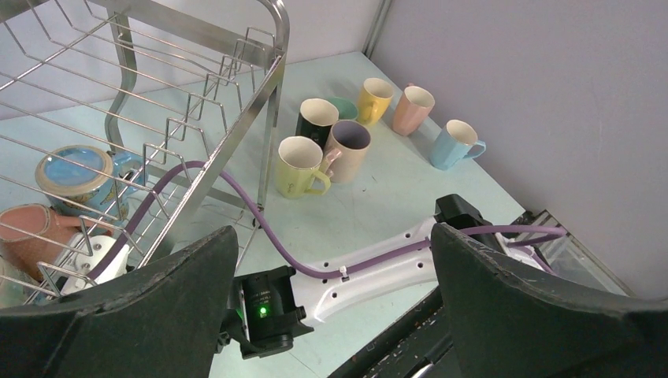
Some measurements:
1. How far into the scene is the spot at pixel (x=439, y=301), counting from the camera?
(a) 120.3 centimetres
(b) 65.1 centimetres
(b) 65.1 centimetres
2. Which is further off, the spot at pixel (x=478, y=66) or the spot at pixel (x=189, y=150)?
(a) the spot at pixel (x=189, y=150)
(b) the spot at pixel (x=478, y=66)
(b) the spot at pixel (x=478, y=66)
3. How far back from the lens is the spot at pixel (x=415, y=247)?
(a) 34.5 centimetres
(b) 24.6 centimetres
(c) 17.5 centimetres
(d) 12.5 centimetres
(a) 34.5 centimetres
4. Estimate the camera's range to the spot at pixel (x=265, y=48).
(a) 139.3 centimetres
(b) 55.8 centimetres
(c) 35.3 centimetres
(d) 88.2 centimetres
(c) 35.3 centimetres
